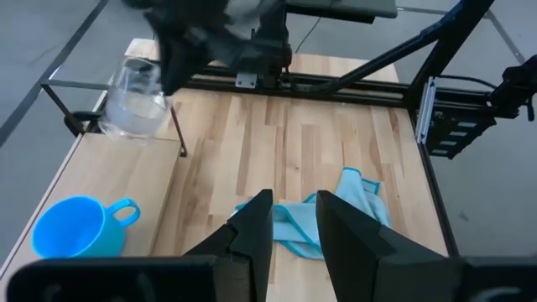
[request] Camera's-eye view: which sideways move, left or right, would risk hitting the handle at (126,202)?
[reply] left
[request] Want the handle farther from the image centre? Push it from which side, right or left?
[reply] right
